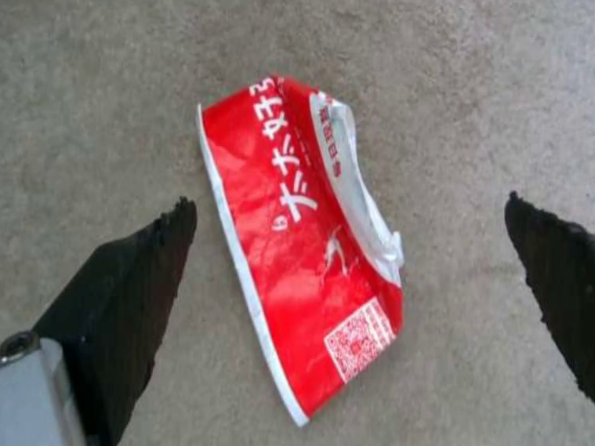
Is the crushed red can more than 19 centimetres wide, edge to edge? nope
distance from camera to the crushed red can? I'd say 23.1 centimetres.
